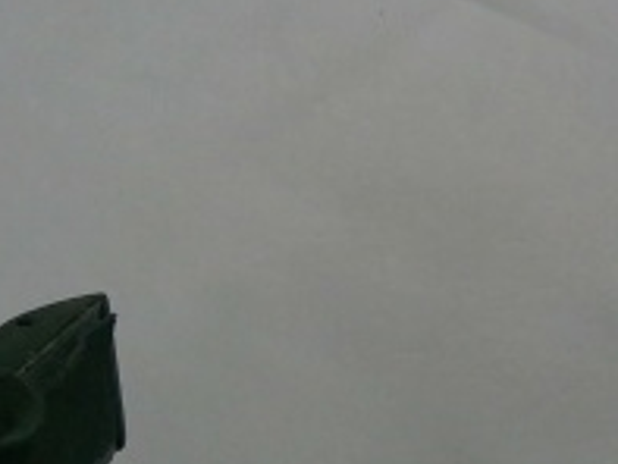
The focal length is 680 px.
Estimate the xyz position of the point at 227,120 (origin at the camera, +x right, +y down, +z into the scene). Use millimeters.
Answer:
(-26, -36, 234)

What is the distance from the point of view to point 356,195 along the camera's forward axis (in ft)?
0.694

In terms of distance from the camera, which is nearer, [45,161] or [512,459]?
[512,459]

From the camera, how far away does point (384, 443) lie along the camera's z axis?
0.163m

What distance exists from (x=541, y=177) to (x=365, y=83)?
0.230ft

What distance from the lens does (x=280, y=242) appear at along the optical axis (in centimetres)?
20.2

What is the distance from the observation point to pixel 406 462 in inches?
6.30

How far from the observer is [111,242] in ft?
0.676

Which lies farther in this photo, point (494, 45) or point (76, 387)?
point (494, 45)

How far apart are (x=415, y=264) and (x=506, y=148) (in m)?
0.056

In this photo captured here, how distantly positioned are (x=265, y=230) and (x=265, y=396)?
0.174 feet

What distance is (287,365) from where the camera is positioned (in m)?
0.178

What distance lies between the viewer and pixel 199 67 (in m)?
0.251

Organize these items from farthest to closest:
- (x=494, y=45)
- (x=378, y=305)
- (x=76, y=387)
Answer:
1. (x=494, y=45)
2. (x=378, y=305)
3. (x=76, y=387)

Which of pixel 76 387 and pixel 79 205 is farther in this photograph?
pixel 79 205

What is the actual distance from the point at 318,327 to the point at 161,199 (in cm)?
6.7

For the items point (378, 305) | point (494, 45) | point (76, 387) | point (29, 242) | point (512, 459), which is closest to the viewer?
point (76, 387)

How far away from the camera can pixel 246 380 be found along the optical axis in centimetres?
17.6

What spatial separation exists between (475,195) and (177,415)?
10.8cm

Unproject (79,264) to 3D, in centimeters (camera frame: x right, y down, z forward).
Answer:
(-6.4, 1.0, 20.2)

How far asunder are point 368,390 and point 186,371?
1.87 inches

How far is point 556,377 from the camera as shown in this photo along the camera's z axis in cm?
17.1

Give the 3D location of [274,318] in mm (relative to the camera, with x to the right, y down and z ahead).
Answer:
(-9, 24, 187)
